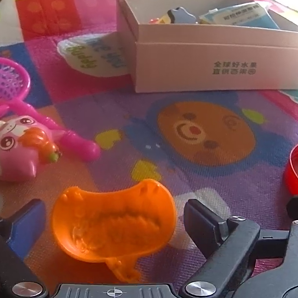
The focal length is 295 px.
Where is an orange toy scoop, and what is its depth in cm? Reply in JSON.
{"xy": [113, 221], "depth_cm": 12.7}
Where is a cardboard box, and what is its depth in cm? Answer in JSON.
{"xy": [223, 62], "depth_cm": 25.9}
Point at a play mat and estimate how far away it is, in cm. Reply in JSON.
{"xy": [230, 196], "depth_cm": 17.7}
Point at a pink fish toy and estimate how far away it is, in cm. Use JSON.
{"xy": [12, 148], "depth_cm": 17.0}
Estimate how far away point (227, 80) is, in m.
0.271
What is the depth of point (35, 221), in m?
0.122
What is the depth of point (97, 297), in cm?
5.9
